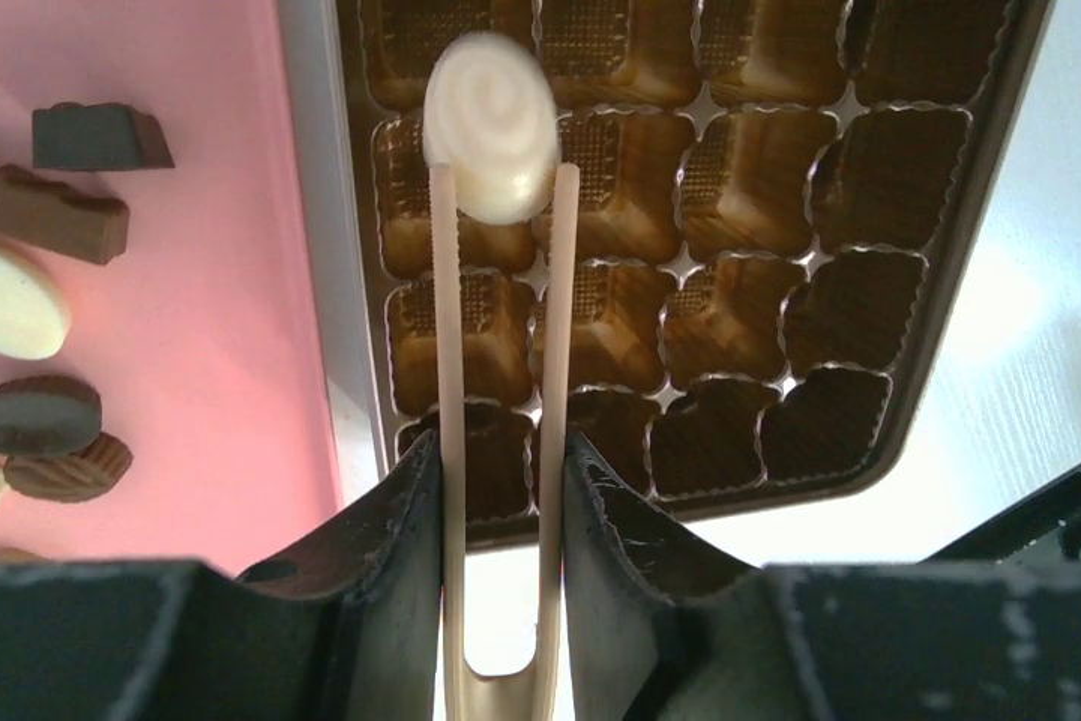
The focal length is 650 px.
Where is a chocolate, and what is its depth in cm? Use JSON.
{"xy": [32, 419], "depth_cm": 20.0}
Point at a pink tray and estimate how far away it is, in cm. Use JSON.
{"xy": [191, 344], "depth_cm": 21.6}
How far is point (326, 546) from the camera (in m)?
0.081
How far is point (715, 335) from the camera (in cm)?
21.5
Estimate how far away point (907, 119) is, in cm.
18.3
